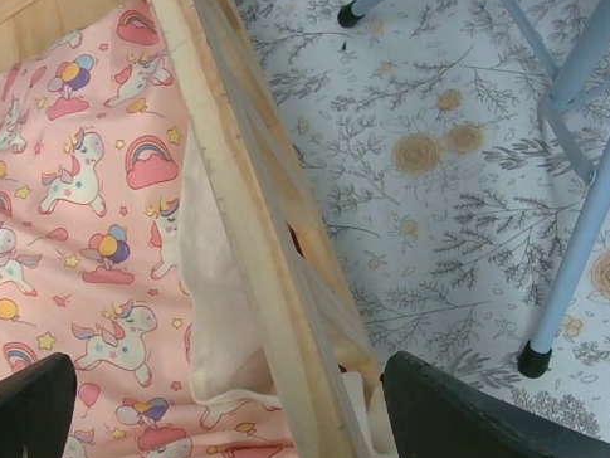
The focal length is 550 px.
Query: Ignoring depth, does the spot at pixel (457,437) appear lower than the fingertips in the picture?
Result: Yes.
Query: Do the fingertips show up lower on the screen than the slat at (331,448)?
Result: No.
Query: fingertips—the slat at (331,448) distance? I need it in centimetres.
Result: About 3.7 centimetres.
